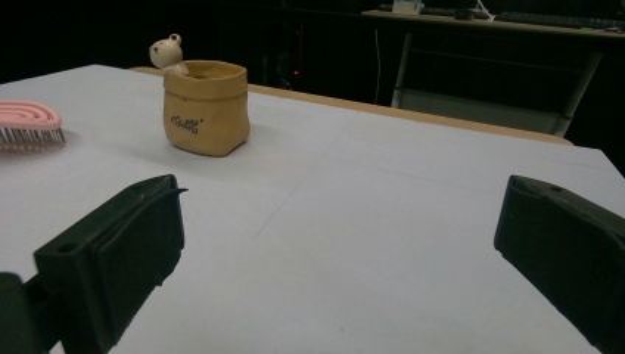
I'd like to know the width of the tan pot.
around 3.1 in
